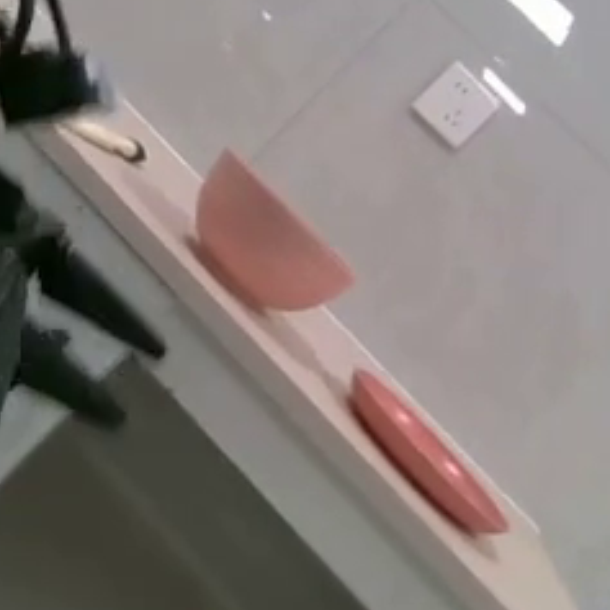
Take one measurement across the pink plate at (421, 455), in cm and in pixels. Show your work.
Physical size ≈ 14.6 cm
Edge pixels: (352, 386), (498, 531)
Size in the image = √((498 − 352)² + (531 − 386)²) = 206 px
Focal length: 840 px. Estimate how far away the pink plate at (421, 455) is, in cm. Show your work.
Depth = focal length × physical size ÷ size in the image = 840 × 14.6 ÷ 206 = 59.5 cm
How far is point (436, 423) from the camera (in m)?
1.106
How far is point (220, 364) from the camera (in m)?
0.552
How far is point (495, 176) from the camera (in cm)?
110.7
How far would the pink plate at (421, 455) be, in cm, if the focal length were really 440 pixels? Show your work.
Depth = focal length × physical size ÷ size in the image = 440 × 14.6 ÷ 206 = 31.2 cm
